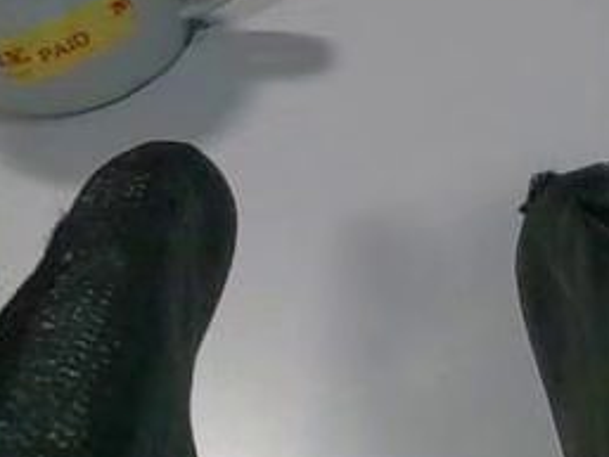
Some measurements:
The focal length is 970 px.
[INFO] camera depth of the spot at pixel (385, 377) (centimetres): 21.0
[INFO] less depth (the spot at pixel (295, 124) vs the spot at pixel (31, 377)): spot at pixel (31, 377)
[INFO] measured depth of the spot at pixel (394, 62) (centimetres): 28.1
